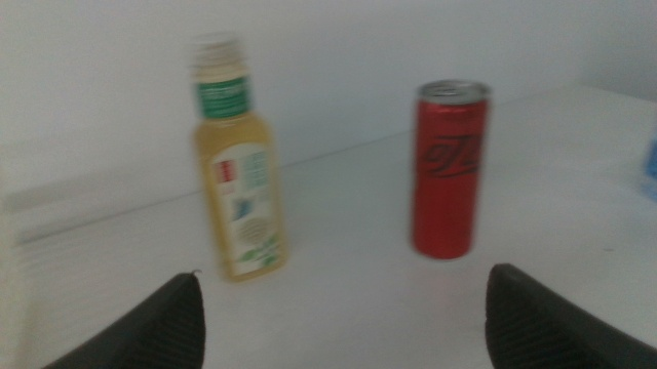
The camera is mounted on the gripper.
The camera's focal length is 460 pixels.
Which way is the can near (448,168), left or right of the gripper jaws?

right

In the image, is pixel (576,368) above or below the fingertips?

below

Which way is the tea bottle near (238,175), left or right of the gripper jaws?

left

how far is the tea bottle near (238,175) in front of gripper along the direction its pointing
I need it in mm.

247 millimeters

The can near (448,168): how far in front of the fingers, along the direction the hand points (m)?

0.245 meters

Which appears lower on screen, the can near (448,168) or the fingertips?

the fingertips

